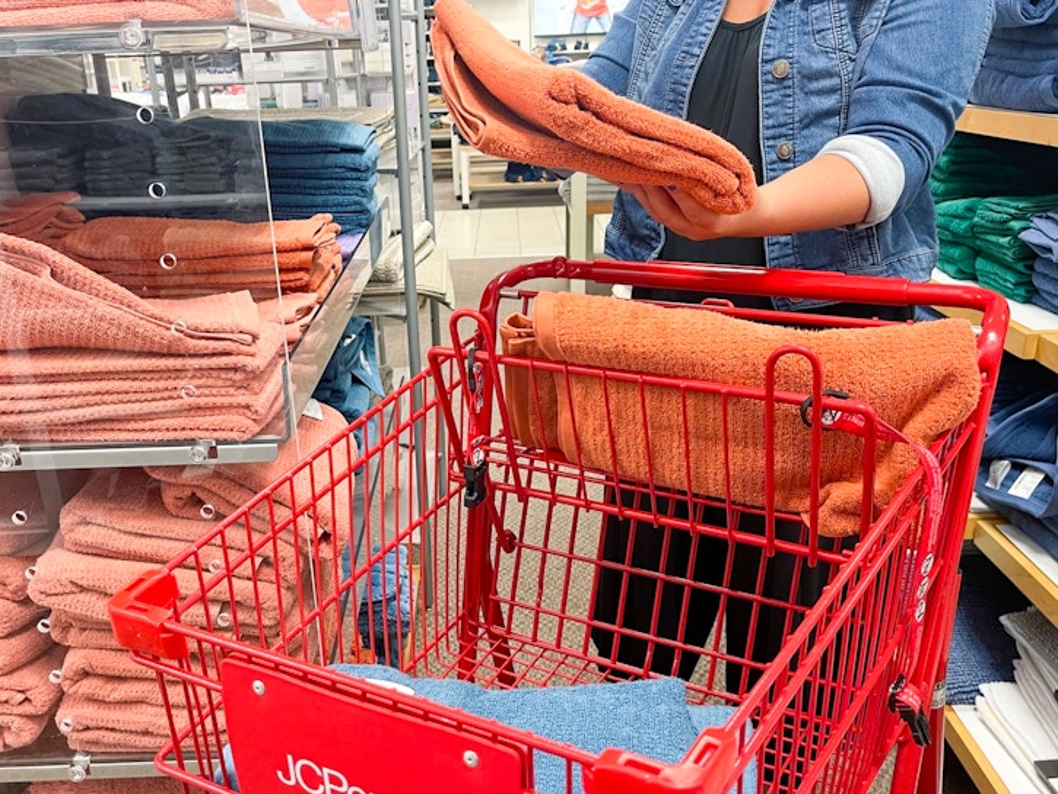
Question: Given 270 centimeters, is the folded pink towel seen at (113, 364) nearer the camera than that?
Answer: Yes.

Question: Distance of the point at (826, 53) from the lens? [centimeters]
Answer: 124.3 centimeters.

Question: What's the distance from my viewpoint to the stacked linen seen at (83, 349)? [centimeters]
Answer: 127.4 centimeters.

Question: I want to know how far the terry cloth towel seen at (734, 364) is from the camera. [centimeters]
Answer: 103.4 centimeters.

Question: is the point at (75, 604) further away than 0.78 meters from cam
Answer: Yes.

